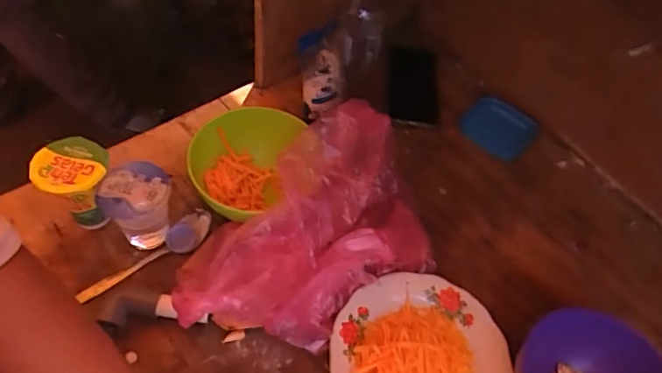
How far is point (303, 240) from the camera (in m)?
0.46
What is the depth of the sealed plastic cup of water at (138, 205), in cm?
55.6
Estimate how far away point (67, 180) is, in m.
0.52
